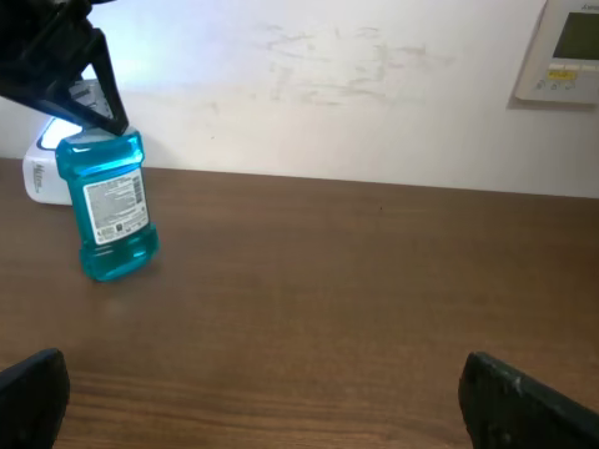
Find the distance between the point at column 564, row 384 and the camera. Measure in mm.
329 mm.

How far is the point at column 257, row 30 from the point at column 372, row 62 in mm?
164 mm.

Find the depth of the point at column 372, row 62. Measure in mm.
570 mm.

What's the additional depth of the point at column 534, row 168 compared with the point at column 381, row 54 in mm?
100 mm.

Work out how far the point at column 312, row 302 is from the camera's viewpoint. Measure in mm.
379 mm.

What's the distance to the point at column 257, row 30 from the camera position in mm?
538 mm.

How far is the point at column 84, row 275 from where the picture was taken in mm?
373 mm.

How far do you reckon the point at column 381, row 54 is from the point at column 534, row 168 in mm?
310 mm.

